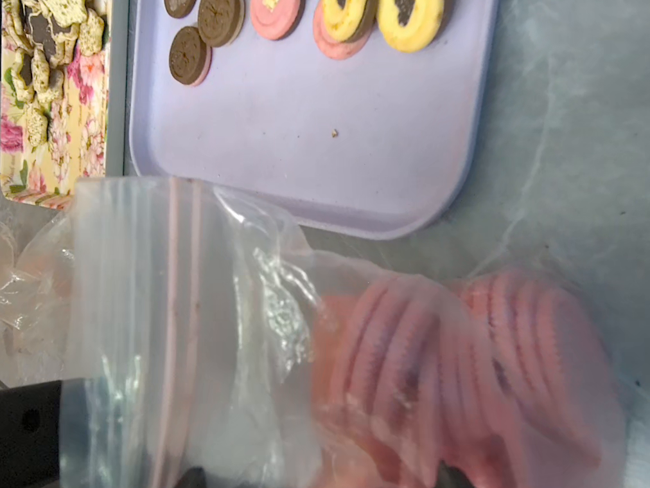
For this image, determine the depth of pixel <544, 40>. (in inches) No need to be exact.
about 6 in

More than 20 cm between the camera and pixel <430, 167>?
no

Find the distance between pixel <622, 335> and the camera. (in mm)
about 135 mm

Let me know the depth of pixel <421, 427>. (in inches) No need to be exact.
about 4 in

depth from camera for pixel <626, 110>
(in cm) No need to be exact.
about 13 cm

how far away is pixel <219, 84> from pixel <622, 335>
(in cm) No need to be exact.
about 22 cm

